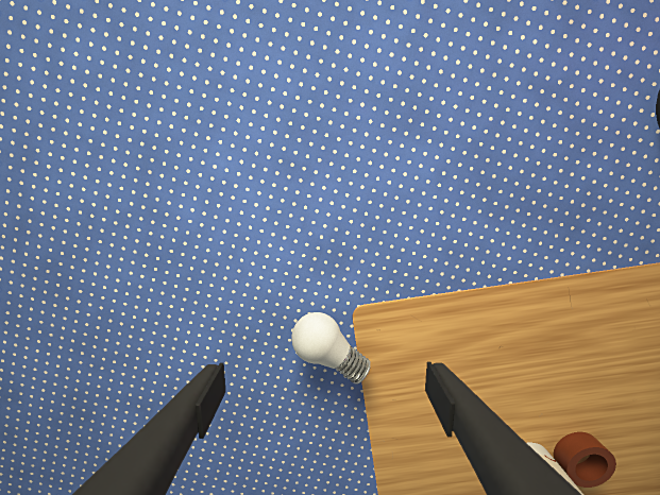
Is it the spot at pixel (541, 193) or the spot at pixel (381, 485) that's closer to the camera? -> spot at pixel (541, 193)
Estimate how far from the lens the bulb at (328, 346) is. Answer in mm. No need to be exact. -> 254
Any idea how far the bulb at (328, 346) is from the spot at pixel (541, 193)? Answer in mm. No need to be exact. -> 232
